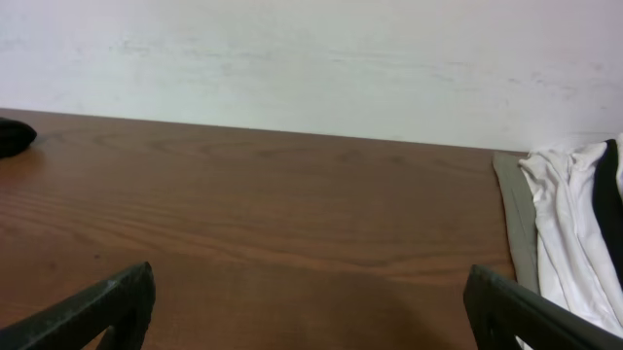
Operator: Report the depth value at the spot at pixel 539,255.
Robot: 332 mm
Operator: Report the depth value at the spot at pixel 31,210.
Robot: 382 mm
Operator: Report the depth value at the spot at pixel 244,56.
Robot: 566 mm
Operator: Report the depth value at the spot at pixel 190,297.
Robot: 287 mm
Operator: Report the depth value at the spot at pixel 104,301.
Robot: 73 mm
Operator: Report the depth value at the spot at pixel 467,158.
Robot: 553 mm
